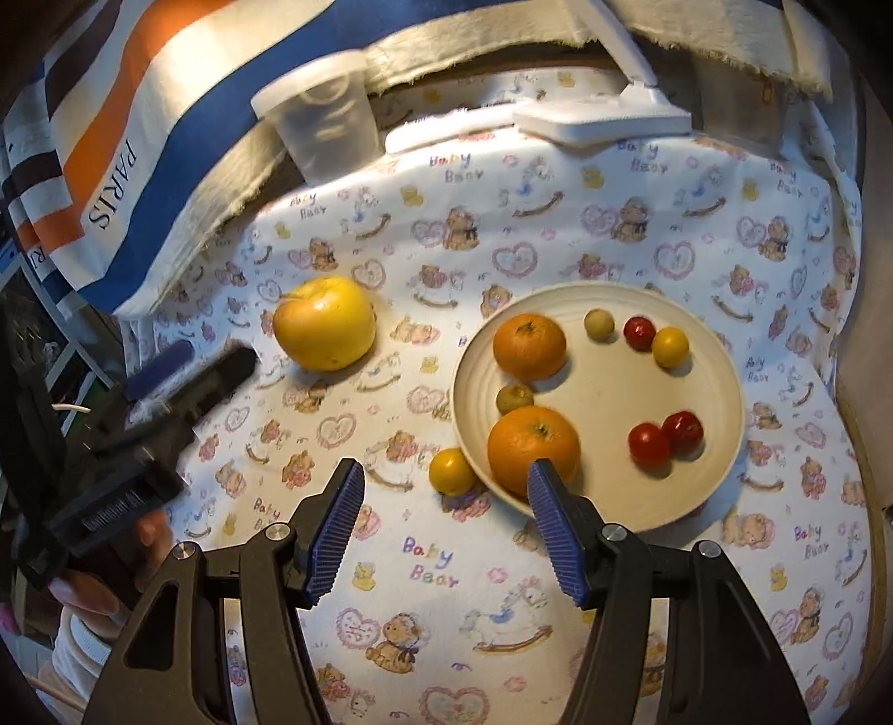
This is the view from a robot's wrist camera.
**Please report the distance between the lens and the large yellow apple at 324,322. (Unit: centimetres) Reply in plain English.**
The large yellow apple at 324,322 appears at a camera distance of 26 centimetres.

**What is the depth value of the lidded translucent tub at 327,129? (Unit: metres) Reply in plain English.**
The range from the camera to the lidded translucent tub at 327,129 is 0.21 metres.

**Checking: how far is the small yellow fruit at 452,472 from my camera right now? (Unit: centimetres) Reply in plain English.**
Relative to the camera, the small yellow fruit at 452,472 sits at a depth of 19 centimetres.

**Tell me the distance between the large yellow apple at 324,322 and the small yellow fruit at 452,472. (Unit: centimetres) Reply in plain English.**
The segment joining the large yellow apple at 324,322 and the small yellow fruit at 452,472 has a length of 16 centimetres.

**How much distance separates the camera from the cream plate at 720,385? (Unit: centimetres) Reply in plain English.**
The estimated depth of the cream plate at 720,385 from the camera is 17 centimetres.

